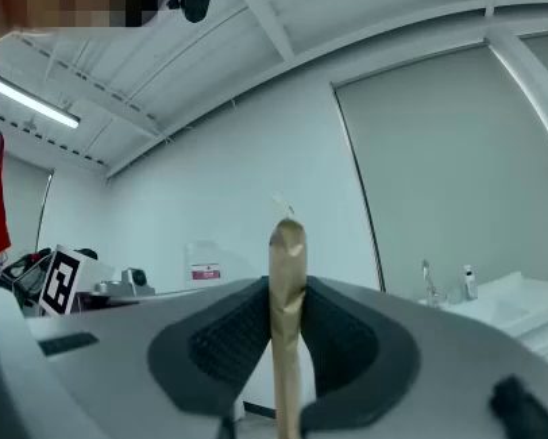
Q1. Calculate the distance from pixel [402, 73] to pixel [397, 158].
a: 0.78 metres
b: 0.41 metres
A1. a: 0.78 metres

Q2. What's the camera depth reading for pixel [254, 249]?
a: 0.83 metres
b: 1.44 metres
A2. b: 1.44 metres

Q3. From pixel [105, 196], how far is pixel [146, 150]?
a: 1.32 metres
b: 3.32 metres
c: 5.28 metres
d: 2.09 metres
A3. a: 1.32 metres

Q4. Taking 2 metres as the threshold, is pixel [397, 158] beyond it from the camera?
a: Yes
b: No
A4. b: No

